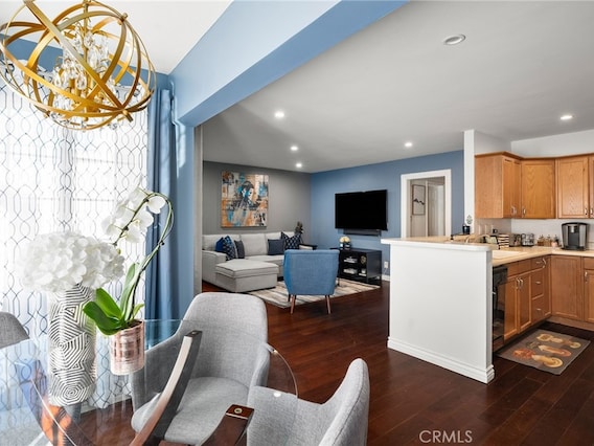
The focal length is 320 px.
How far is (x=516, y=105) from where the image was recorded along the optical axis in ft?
11.2

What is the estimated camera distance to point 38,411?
1060mm

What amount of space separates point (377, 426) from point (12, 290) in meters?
2.62

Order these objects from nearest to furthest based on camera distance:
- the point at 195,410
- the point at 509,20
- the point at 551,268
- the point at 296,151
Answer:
the point at 195,410 → the point at 509,20 → the point at 551,268 → the point at 296,151

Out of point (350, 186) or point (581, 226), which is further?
point (350, 186)

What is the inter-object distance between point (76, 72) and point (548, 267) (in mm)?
5031

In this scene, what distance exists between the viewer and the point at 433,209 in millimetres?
7453

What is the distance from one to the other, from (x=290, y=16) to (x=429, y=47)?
3.97 ft

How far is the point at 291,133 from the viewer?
4.63 metres

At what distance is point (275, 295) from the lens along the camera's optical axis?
5.28 metres

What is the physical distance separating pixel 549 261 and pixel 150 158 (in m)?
4.75

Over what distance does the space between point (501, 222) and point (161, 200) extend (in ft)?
16.3

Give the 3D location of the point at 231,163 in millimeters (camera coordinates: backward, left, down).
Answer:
(-7005, 1452, -1305)

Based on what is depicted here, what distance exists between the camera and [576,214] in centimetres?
431

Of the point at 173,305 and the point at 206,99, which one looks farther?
the point at 173,305

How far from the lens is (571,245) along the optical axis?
14.2ft

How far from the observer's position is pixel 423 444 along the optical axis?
1.89m

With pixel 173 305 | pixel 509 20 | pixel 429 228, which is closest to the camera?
pixel 509 20

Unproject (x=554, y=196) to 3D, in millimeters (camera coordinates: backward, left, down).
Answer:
(-4489, -3492, -363)

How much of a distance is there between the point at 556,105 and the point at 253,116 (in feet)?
10.7

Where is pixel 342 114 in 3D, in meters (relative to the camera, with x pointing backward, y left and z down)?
(-3.78, -0.53, -1.27)

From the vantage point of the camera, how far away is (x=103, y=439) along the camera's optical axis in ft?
3.21

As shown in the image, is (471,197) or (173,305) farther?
(471,197)
